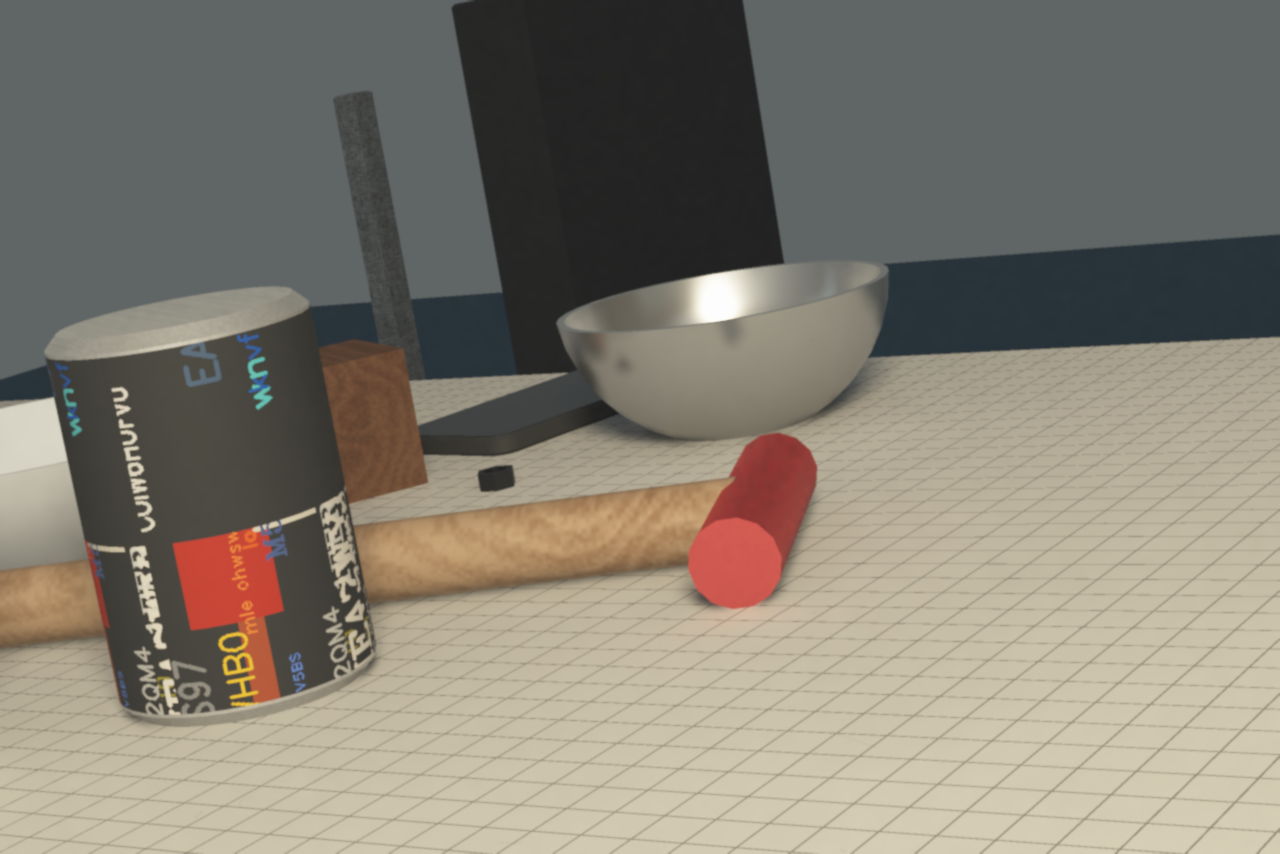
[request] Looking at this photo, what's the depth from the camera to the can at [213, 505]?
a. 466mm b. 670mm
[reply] b
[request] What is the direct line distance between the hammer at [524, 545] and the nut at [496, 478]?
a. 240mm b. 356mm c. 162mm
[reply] c
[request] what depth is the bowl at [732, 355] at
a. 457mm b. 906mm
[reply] b
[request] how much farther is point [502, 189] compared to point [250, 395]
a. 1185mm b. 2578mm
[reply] b
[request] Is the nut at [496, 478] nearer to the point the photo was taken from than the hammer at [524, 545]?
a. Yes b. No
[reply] b
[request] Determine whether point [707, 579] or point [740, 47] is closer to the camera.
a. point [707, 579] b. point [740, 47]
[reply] a
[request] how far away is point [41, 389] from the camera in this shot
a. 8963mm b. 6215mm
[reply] b
